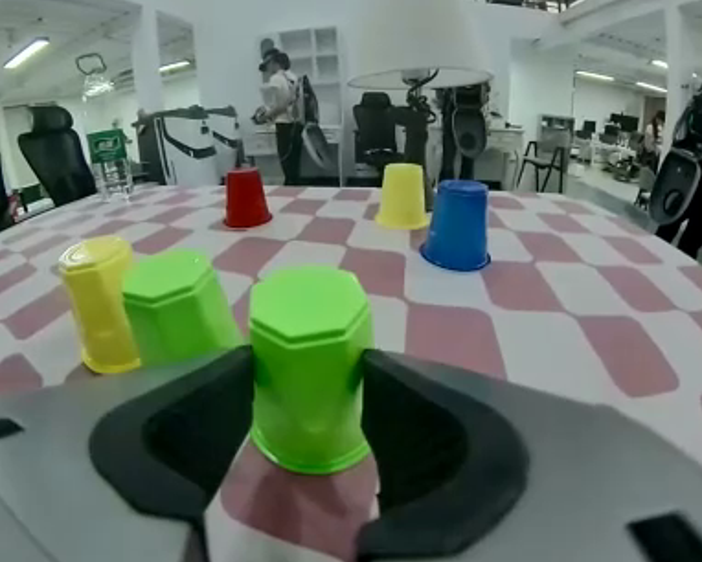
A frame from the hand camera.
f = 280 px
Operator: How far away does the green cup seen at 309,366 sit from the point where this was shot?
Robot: roughly 0.3 feet
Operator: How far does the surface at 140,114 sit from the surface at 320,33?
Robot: roughly 7.0 feet
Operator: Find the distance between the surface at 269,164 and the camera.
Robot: roughly 9.2 feet
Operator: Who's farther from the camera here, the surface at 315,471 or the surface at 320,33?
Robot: the surface at 320,33
